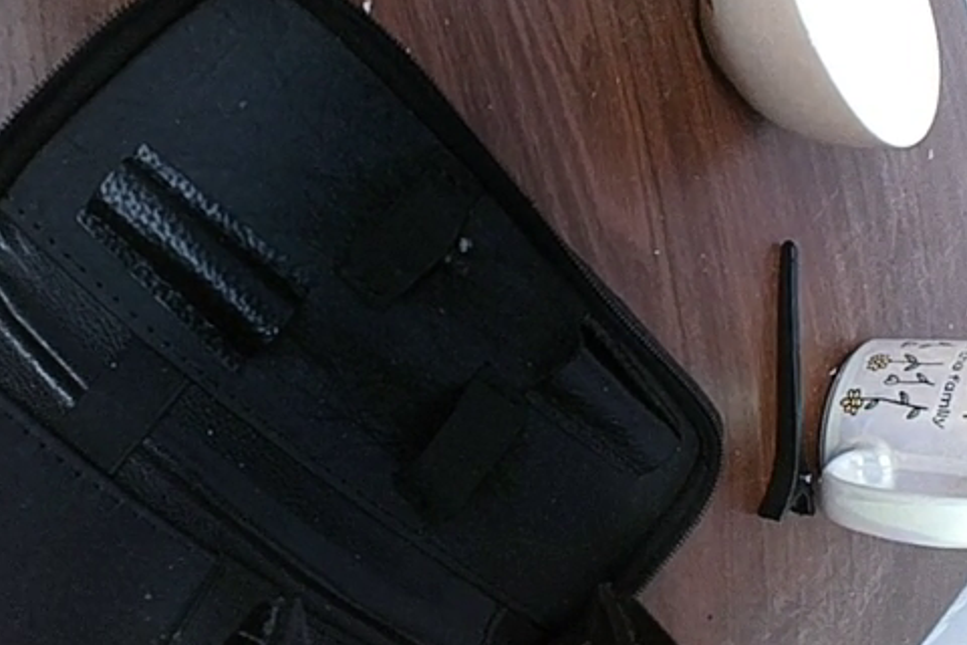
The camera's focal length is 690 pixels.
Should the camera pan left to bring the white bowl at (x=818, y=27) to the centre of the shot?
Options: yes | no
no
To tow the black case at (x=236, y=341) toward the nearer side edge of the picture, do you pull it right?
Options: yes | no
no
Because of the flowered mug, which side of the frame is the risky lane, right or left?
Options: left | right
right
